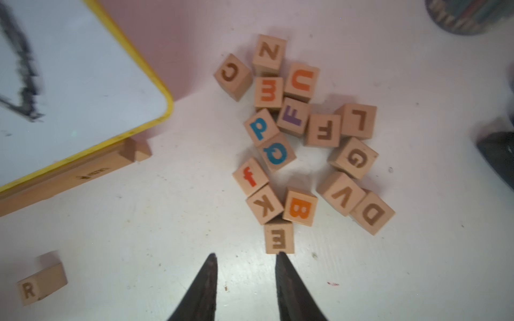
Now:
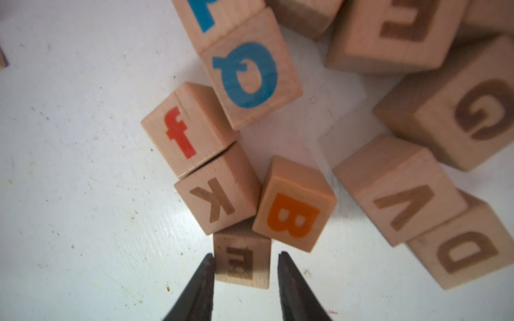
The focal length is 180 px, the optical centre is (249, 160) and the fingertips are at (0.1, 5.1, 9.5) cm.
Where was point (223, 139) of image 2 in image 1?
[268, 177]
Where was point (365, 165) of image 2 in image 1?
[326, 183]
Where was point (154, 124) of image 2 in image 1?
[238, 173]
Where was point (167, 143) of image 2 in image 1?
[243, 181]
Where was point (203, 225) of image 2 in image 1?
[259, 219]
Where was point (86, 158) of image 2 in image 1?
[183, 199]
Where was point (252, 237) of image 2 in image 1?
[283, 223]
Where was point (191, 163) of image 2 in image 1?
[254, 189]
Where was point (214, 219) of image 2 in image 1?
[264, 215]
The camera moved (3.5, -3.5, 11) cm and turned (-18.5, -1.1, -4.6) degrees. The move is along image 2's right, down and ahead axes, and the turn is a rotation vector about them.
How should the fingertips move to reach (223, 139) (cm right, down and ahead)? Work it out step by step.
Match in image 1: (268, 177)
Lens distortion: small
Without the rotation = (268, 177) rotated by (18.5, 1.1, 4.6) degrees = (273, 120)
Disparity in x = 273 - 223 = 50 px
Pixels from centre = 273 - 249 = 24 px
Depth = (focal length · move right - pixels from centre · move ahead) / disparity = (180 · 3.5 - 24 · 11) / 50 = (630 - 264) / 50 = 366 / 50 = 7.3 cm
Right of the camera = (x - centre x) · depth / focal length = (223 - 249) · 7.3 / 180 = -1.1 cm
Down from the camera = (y - centre y) · depth / focal length = (139 - 160) · 7.3 / 180 = -0.9 cm
Offset = (right, down, depth) - fingertips = (-1.1, -0.9, 7.3) - (0.1, 5.1, 9.5) = (-1.2, -6.0, -2.2) cm
Between the fingers? no
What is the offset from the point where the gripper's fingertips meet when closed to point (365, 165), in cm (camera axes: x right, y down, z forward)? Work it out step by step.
Match in image 1: (326, 183)
Lens distortion: small
Without the rotation = (326, 183) rotated by (18.5, 1.1, 4.6) degrees = (331, 131)
Disparity in x = 331 - 365 = -34 px
Pixels from centre = 331 - 249 = 82 px
Depth = (focal length · move right - pixels from centre · move ahead) / disparity = (180 · 3.5 - 82 · 11) / (-34) = (630 - 902) / (-34) = -272 / (-34) = 8.0 cm
Right of the camera = (x - centre x) · depth / focal length = (365 - 249) · 8.0 / 180 = 5.2 cm
Down from the camera = (y - centre y) · depth / focal length = (165 - 160) · 8.0 / 180 = 0.2 cm
Offset = (right, down, depth) - fingertips = (5.2, 0.2, 8.0) - (0.1, 5.1, 9.5) = (5.1, -4.9, -1.5) cm
Between the fingers? no
